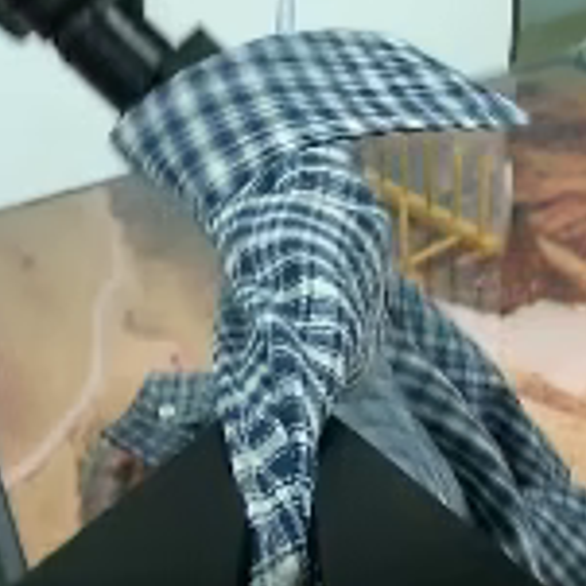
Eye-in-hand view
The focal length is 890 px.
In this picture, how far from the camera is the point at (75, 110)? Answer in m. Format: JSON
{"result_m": 1.097}
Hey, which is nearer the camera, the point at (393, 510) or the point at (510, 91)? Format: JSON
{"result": "point at (393, 510)"}
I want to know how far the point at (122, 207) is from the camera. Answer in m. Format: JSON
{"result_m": 1.090}
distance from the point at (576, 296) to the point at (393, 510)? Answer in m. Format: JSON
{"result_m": 0.777}
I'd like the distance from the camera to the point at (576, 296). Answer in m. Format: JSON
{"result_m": 0.845}
